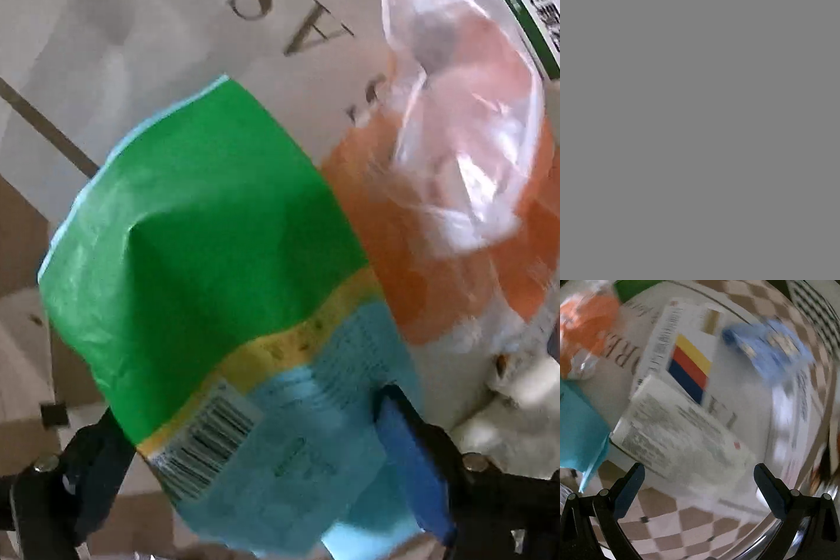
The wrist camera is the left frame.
Query: Which is nearest the camera out of the surface at 156,39 and the surface at 142,496?
Result: The surface at 156,39
Query: If you measured from the camera, how much farther would the surface at 256,46 be than the surface at 114,438 in millimetres?
Result: 29 mm
Query: Find the depth of the surface at 106,81. (in millimetres)
Result: 95 mm
Query: What distance separates the surface at 256,46 from the surface at 114,438 in millimetres?
Result: 131 mm
Query: From the camera, how far is the surface at 125,67 in millimetres?
Result: 96 mm
Query: Camera distance of the surface at 332,21 in millimetres?
Result: 113 mm
Query: Can you estimate how far the surface at 125,67 is from the surface at 142,496 in millimetres?
Result: 175 mm
